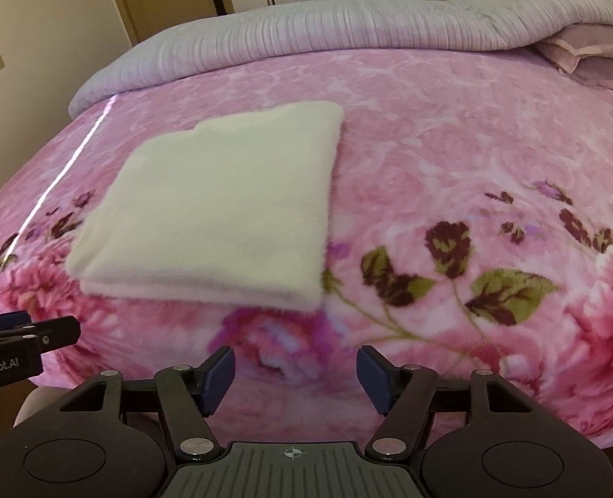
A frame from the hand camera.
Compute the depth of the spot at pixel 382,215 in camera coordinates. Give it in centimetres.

27.6

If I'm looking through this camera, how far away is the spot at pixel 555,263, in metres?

0.207

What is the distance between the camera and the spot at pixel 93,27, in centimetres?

151.9

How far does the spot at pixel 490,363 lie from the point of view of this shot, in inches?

7.0

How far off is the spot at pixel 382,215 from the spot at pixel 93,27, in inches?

98.4

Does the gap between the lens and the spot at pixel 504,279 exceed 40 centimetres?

Nope

